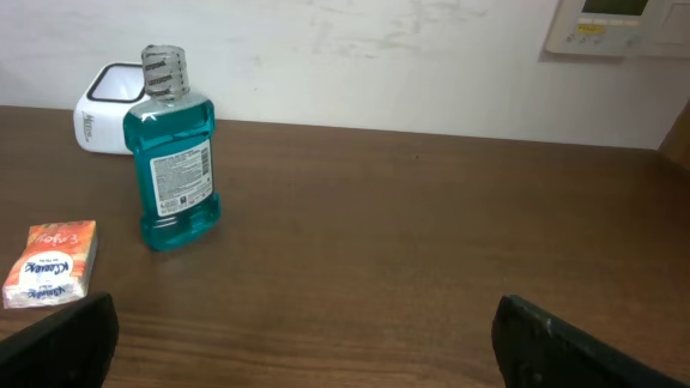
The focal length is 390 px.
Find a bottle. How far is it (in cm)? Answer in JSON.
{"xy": [169, 123], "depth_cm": 30.5}
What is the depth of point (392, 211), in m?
0.432
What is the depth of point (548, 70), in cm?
59.0
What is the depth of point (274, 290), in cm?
32.2
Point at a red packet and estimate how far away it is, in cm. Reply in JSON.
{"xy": [47, 282], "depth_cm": 28.2}
